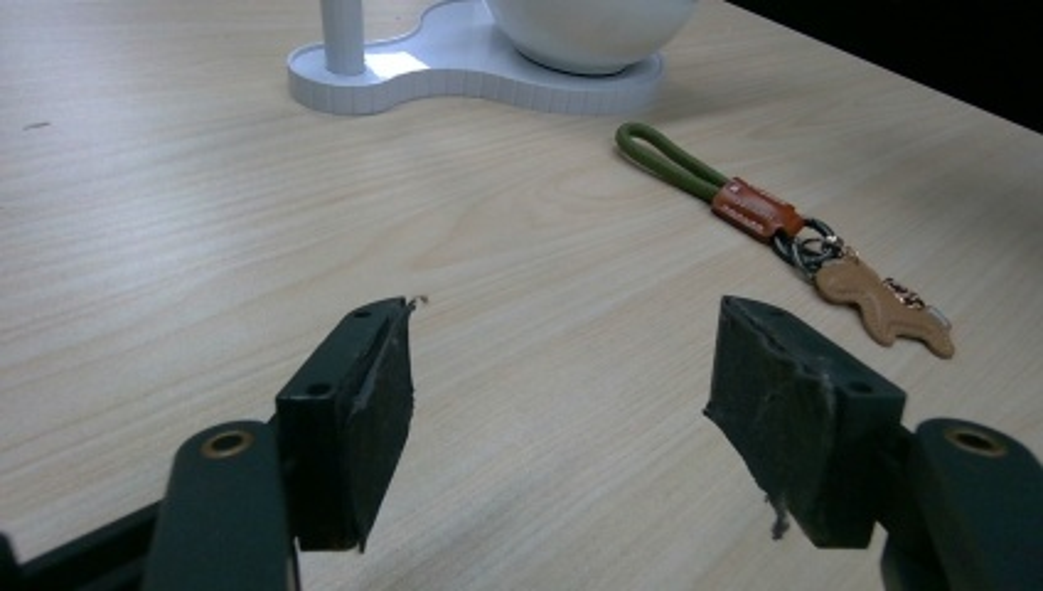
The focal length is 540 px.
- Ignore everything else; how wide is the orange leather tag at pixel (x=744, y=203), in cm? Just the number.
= 2.2
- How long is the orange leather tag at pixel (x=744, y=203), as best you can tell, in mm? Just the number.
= 39
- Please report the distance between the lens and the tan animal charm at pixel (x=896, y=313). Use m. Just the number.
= 0.216
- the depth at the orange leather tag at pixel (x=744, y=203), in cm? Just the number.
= 25.0
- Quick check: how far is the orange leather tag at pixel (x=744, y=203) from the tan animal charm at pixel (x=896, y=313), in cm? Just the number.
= 7.8
